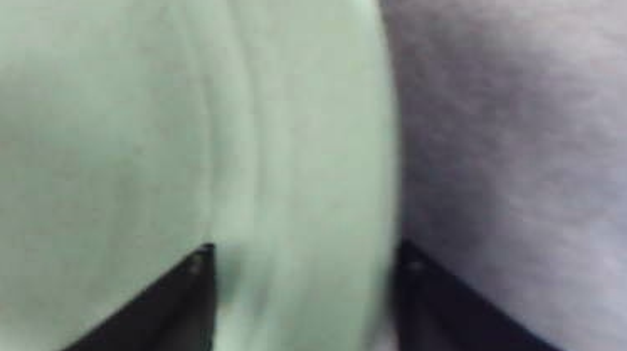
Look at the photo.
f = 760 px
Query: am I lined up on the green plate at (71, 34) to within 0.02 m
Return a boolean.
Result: false
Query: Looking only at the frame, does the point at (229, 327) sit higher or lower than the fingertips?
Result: lower
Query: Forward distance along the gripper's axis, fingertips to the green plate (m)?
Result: about 0.015 m
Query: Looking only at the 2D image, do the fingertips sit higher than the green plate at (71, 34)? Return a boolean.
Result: false
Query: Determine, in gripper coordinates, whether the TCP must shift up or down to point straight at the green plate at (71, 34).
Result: up
